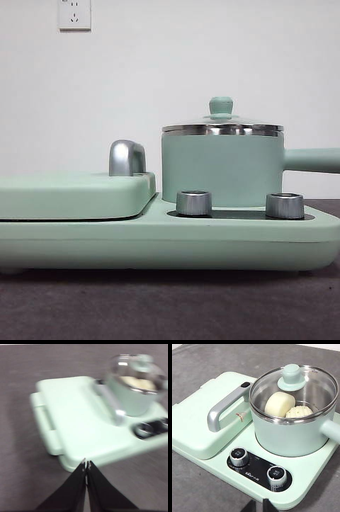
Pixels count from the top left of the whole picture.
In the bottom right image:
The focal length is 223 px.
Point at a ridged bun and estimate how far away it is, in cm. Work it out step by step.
Pixel: (300, 411)
Edge pixels: (286, 413), (311, 409)
Span in the image = √((311 − 286)² + (413 − 409)²) = 25 px
Actual span ≈ 4.5 cm
Depth = focal length × actual span / span in the image = 223 × 4.5 / 25 = 40.1 cm
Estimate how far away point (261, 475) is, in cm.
39.4
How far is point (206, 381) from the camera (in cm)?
74.7
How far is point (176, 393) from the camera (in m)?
0.718
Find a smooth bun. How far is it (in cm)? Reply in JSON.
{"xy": [279, 403], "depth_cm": 41.4}
